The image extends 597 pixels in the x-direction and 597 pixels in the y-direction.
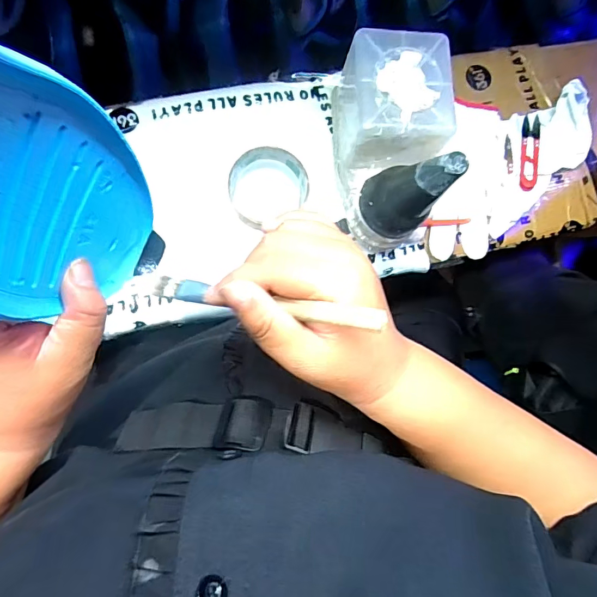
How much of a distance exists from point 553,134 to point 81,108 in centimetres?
54.1

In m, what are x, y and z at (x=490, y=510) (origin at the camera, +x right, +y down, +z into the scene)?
(0.087, 0.097, 0.194)

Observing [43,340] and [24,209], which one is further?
[43,340]

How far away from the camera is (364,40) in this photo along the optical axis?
0.41 metres

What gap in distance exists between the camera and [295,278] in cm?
21.5

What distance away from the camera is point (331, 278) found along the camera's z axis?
8.49 inches

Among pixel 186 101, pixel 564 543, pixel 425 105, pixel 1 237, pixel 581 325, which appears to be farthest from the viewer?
pixel 581 325

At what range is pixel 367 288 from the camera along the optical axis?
22.2 cm

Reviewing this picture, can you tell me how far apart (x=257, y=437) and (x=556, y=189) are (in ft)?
1.61

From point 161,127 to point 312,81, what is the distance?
18.3 cm

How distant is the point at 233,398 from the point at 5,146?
0.19 metres

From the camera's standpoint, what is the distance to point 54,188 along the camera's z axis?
0.19 metres

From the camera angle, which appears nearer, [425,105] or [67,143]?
[67,143]

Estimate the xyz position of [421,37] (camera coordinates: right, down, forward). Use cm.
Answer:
(12.0, -25.5, 41.7)

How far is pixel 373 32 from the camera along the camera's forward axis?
413mm

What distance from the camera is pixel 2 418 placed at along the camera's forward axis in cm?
22.3

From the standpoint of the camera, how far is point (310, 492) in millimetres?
196

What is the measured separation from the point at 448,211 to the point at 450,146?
77 mm

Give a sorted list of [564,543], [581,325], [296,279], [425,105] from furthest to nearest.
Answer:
[581,325], [425,105], [564,543], [296,279]

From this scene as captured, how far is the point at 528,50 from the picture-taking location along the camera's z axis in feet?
1.81

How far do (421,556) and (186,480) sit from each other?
0.345ft

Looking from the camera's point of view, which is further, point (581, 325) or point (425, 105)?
point (581, 325)

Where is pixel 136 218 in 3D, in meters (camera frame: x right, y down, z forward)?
(-0.098, -0.048, 0.259)
